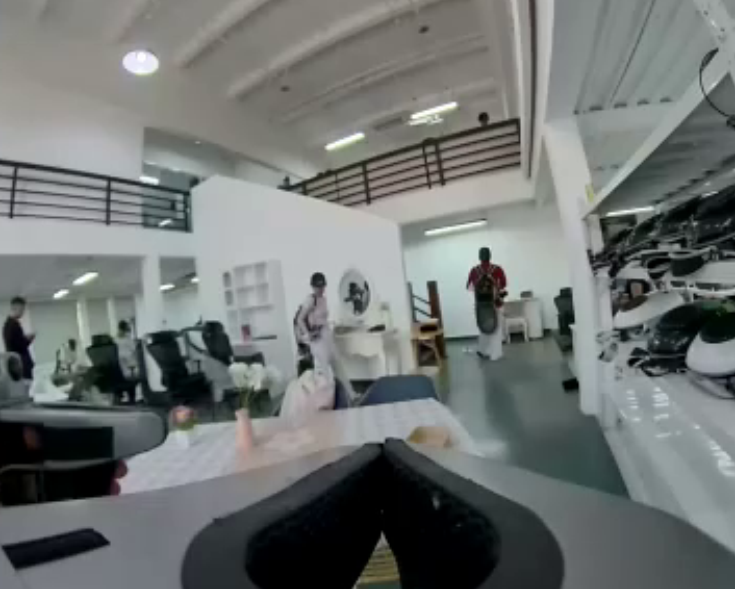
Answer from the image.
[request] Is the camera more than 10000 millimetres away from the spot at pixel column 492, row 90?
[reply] No
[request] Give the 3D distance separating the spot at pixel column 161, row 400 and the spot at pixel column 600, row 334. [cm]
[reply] I'd say 518.6 centimetres.
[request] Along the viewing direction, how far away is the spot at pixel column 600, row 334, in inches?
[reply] Looks like 67.9 inches.
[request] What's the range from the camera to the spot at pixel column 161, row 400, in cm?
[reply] Its depth is about 400.3 centimetres.
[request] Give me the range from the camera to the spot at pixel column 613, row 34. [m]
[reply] About 1.315 metres from the camera.
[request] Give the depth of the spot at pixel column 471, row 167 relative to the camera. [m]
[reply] The spot at pixel column 471, row 167 sits about 4.793 metres away.
